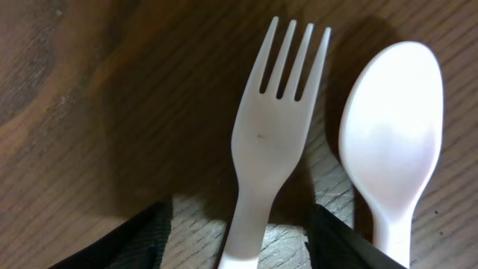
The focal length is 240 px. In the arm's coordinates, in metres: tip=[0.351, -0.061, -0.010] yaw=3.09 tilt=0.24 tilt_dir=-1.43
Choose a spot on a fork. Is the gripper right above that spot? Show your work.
Fork: pixel (272, 128)
Going straight down, the gripper lands at: (236, 218)
Error right in the picture ≈ 0.013 m
Error up in the picture ≈ 0.038 m
Picture right, in the arm's axes = (cos(yaw), sin(yaw)) = (cos(3.09), sin(3.09)) = (-0.999, 0.052)
Picture up, in the arm's axes = (-sin(yaw), cos(yaw)) = (-0.052, -0.999)
Move = error right × picture right + error up × picture up = 0.013 × (-0.999, 0.052) + 0.038 × (-0.052, -0.999) = (-0.015, -0.037) m
New position = tip + move = (0.351, -0.061) + (-0.015, -0.037) = (0.336, -0.098) m
Distance to move = √((-0.015)² + (-0.037)²) = 0.040 m
Lined up (within 0.02 m)? 0.040 ≥ 0.02, so no
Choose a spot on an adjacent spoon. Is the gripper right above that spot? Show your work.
Adjacent spoon: pixel (392, 142)
Going straight down, the gripper lands at: (236, 218)
Error right in the picture ≈ 0.052 m
Error up in the picture ≈ 0.035 m
Picture right, in the arm's axes = (cos(yaw), sin(yaw)) = (cos(3.09), sin(3.09)) = (-0.999, 0.052)
Picture up, in the arm's axes = (-sin(yaw), cos(yaw)) = (-0.052, -0.999)
Move = error right × picture right + error up × picture up = 0.052 × (-0.999, 0.052) + 0.035 × (-0.052, -0.999) = (-0.054, -0.032) m
New position = tip + move = (0.351, -0.061) + (-0.054, -0.032) = (0.297, -0.093) m
Distance to move = √((-0.054)² + (-0.032)²) = 0.063 m
Lined up (within 0.02 m)? 0.063 ≥ 0.02, so no
